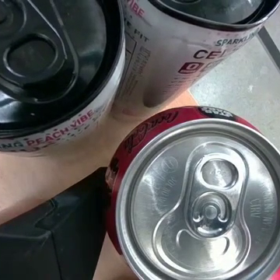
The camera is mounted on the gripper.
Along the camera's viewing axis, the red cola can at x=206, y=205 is 7.4 centimetres out.
